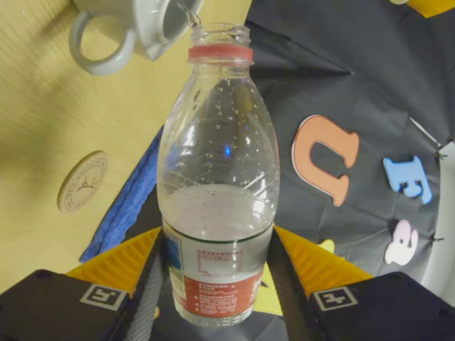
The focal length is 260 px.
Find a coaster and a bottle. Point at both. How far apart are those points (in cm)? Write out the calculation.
Coaster: pixel (82, 182), depth ~ 28.3 cm
Bottle: pixel (218, 176), depth ~ 10.3 cm
Offset in the image plane ~ 17.0 cm
Depth offset = 28.3 - 10.3 = 18.0 cm
Straight-line distance = sqrt(offset in the image plane**2 + depth offset**2) = sqrt(17.0**2 + 18.0**2) = 24.8 cm
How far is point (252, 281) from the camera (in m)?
0.116
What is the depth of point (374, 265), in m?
0.671
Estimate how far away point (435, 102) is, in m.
0.826
